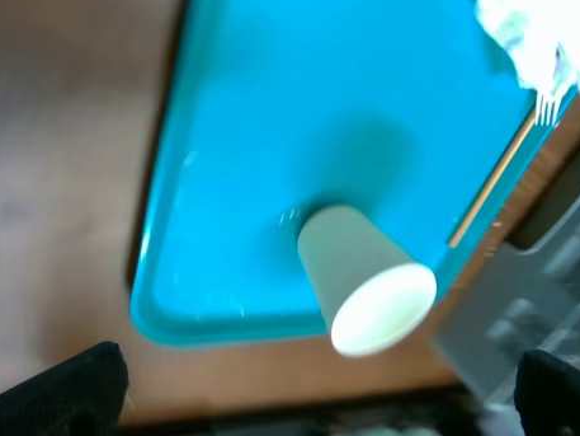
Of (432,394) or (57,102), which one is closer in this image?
(57,102)

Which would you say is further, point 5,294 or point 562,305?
point 562,305

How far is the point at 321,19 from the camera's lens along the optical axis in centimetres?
22.1

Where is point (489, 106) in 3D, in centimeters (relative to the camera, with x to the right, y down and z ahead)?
(15.3, -8.6, 30.4)

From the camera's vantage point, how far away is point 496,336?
432 millimetres

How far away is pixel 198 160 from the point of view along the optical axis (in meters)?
0.243

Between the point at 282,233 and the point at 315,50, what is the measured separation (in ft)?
0.418

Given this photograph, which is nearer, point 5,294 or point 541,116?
point 5,294

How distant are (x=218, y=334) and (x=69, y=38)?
22.0 cm

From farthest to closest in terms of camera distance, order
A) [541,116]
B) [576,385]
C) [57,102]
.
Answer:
[541,116] → [57,102] → [576,385]

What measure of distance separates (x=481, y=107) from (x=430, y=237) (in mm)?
125

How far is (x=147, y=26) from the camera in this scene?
0.649 ft

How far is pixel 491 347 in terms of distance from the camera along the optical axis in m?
0.436

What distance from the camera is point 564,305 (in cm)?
37.8

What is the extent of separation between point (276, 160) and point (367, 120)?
6.7 cm

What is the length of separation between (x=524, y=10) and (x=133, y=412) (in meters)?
0.418

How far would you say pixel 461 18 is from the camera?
251 mm

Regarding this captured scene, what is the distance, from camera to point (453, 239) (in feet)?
1.261

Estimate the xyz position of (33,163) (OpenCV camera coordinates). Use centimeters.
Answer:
(-12.8, -2.7, 21.6)

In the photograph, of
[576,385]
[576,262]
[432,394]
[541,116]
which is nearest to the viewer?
[576,385]

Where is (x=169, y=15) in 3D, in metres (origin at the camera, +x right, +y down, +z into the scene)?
(-0.056, -0.095, 0.198)

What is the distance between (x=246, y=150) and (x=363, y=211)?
11.4cm

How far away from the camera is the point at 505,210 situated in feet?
1.322
